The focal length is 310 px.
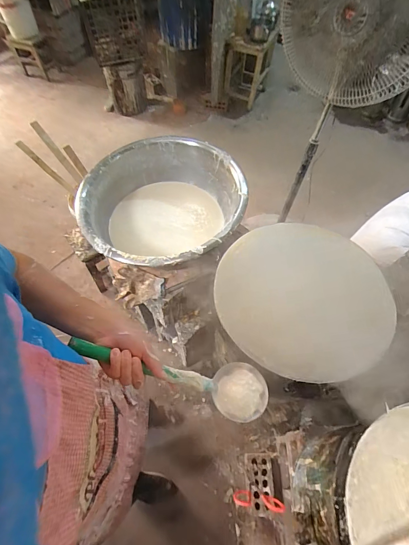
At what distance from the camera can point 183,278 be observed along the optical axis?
98.9 centimetres

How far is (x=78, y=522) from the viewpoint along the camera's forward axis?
12.80 inches

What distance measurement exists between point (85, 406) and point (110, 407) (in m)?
0.167

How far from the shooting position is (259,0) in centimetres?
215.9

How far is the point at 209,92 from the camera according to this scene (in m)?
2.495

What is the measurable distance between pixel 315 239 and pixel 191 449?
3.330 ft

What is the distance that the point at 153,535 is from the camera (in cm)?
113.4

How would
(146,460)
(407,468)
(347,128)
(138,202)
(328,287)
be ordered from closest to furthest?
(407,468), (328,287), (138,202), (146,460), (347,128)

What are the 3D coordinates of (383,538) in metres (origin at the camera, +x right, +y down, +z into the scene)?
(0.269, 0.401, 0.476)

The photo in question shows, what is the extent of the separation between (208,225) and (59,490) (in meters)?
0.830

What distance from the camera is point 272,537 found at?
1.133 m

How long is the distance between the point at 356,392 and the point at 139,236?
103.3 centimetres

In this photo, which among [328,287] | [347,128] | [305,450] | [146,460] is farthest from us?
[347,128]

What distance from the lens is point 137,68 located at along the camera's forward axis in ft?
7.724

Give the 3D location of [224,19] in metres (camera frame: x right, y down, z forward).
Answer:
(0.136, -1.741, 2.092)

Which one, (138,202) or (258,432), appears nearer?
(138,202)

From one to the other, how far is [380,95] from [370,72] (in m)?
0.104

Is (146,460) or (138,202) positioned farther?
(146,460)

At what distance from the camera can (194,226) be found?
3.350 ft

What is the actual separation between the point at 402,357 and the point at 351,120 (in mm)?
2135

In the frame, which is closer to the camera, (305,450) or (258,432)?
(305,450)

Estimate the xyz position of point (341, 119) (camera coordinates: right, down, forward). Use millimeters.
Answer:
(1047, -1177, 2376)

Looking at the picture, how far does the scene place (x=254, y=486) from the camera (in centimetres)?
115.3
